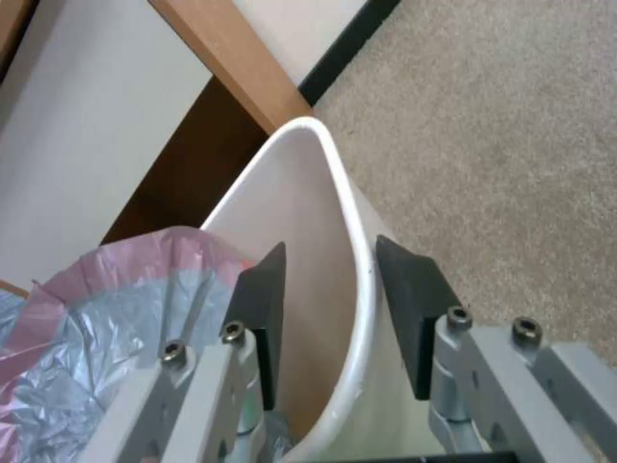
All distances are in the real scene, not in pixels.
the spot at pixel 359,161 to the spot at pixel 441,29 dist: 239 mm
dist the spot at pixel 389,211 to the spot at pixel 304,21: 399 mm
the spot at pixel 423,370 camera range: 88 mm
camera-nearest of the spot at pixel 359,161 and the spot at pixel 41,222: The spot at pixel 41,222
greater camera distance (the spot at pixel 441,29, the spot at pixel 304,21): The spot at pixel 304,21
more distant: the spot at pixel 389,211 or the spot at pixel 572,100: The spot at pixel 389,211
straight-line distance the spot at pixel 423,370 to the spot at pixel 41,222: 499 mm
